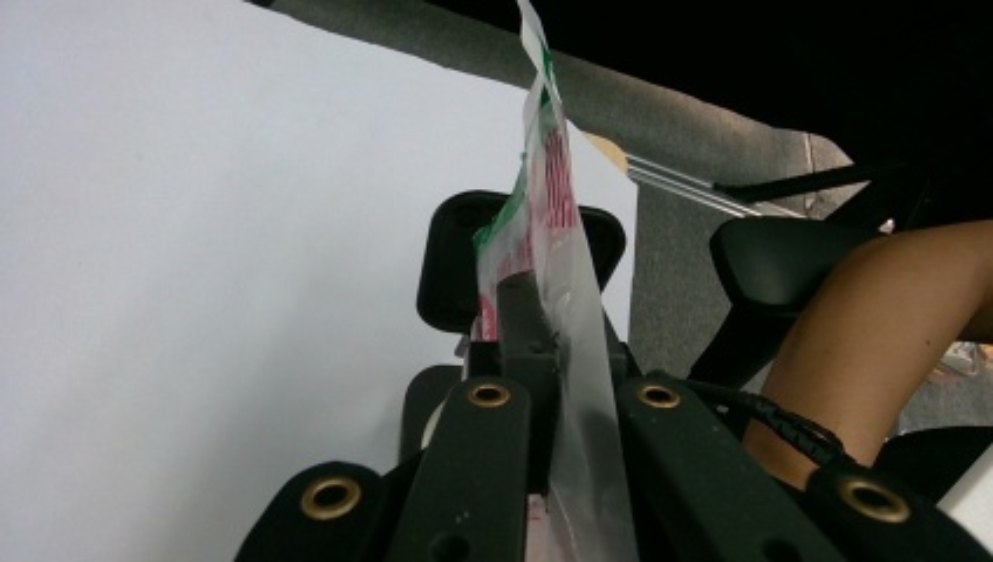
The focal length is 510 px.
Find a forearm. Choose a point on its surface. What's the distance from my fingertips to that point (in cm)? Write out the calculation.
Where the fingertips would meet: at (539, 315), depth ~ 11.4 cm
Forearm: at (888, 314), depth ~ 28.5 cm
Ahead = object depth - fingertip depth = 28.5 - 11.4 = 17.1 cm
Right of the fingertips ~ 21.2 cm
Down from the fingertips ~ 1.2 cm
Straight-line distance = sqrt(ahead**2 + right**2 + down**2) = sqrt(17.1**2 + 21.2**2 + 1.2**2) = 27.3 cm
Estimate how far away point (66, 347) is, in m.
0.27
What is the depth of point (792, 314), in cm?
39.8
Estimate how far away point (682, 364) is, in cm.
116.1
